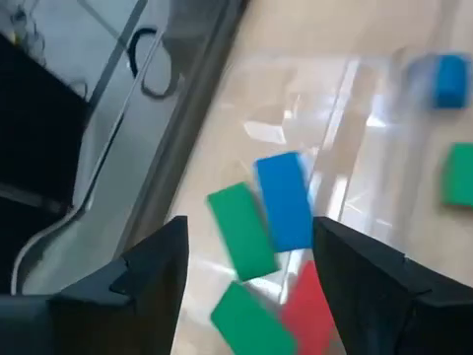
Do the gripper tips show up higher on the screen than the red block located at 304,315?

Yes.

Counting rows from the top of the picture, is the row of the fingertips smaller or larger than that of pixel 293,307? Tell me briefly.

The row number is smaller for the fingertips.

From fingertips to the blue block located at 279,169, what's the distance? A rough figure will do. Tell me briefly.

Something like 4 inches.

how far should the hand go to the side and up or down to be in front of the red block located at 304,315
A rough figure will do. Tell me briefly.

Approximately 2 inches to the right and 3 inches down.

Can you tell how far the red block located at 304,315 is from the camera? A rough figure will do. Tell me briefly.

That's 8 inches.

